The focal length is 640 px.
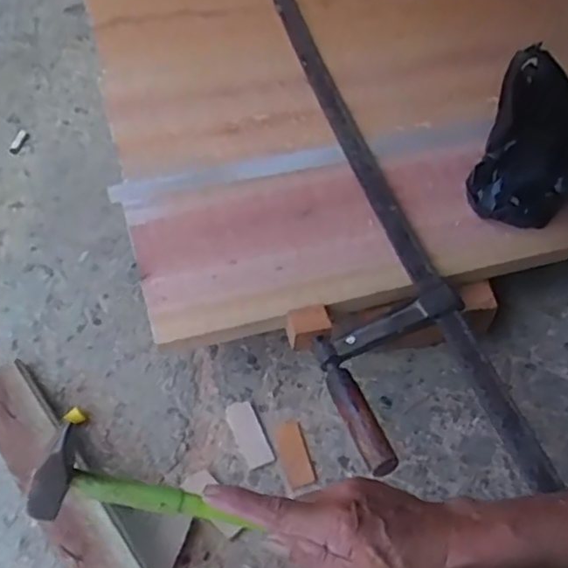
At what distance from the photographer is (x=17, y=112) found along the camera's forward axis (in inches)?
40.56

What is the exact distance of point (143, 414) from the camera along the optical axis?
0.733 m

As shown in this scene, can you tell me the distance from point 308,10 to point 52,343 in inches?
24.17

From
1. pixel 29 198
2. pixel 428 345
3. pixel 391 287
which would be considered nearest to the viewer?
pixel 391 287

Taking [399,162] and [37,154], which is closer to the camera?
[399,162]

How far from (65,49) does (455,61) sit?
0.610 m

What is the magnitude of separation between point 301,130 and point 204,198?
15.1cm

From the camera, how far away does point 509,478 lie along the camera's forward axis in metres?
0.658

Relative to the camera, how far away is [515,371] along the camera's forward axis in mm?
734

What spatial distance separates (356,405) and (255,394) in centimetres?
17.4

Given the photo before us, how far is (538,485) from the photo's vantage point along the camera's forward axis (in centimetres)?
53.0

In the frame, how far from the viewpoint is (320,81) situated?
0.899 metres

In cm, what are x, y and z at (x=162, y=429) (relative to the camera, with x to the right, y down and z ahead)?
(-13.4, 16.5, 72.3)

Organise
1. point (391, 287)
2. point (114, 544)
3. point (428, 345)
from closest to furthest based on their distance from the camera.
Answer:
1. point (114, 544)
2. point (391, 287)
3. point (428, 345)

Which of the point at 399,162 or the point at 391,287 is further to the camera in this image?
the point at 399,162

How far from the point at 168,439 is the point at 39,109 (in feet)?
1.888

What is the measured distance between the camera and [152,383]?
0.753 metres

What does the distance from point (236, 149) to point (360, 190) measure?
0.171 meters

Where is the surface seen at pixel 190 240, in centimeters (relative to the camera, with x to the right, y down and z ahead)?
(-10.2, -4.5, 75.3)

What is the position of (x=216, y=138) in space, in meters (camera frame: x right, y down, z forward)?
(-0.080, -0.176, 0.846)

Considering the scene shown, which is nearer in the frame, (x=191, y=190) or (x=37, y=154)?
(x=191, y=190)

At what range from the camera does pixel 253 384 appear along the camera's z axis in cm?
74.8

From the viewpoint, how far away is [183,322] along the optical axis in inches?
26.57
